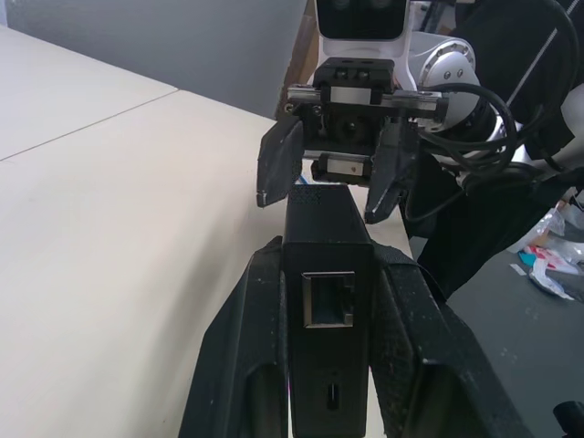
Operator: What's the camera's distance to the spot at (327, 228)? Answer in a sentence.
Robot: That's 8.4 centimeters.
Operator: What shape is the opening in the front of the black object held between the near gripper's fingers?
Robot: Roughly square
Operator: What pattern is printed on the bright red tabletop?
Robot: The tabletop is not red but a plain, pale off-white.
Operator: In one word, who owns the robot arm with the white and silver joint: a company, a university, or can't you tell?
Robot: Unknown
